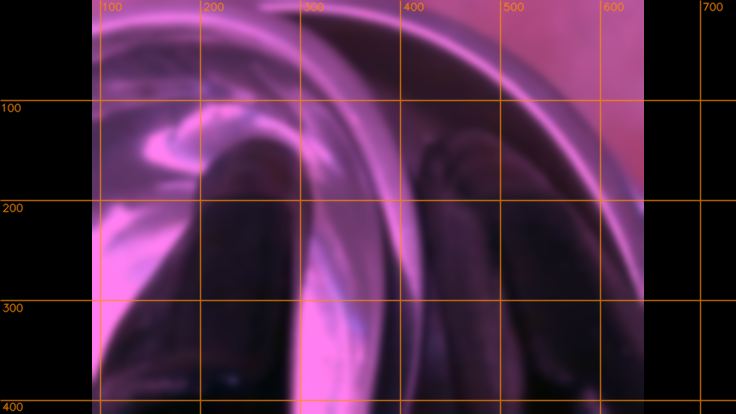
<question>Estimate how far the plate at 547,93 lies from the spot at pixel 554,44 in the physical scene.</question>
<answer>Approx. 1.7 inches</answer>
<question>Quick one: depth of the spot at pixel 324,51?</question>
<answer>Approx. 4.8 inches</answer>
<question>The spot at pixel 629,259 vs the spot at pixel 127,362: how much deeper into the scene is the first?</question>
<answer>Approx. 2.1 inches</answer>
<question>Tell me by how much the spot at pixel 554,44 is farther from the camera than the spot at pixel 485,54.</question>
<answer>Approx. 1.3 inches</answer>
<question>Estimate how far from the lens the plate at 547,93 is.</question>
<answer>Approx. 5.1 inches</answer>
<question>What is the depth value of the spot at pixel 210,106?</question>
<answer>Approx. 6.0 inches</answer>
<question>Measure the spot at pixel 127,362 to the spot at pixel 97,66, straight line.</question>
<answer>Approx. 4.2 inches</answer>
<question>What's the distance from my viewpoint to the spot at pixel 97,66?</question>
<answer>Approx. 5.9 inches</answer>
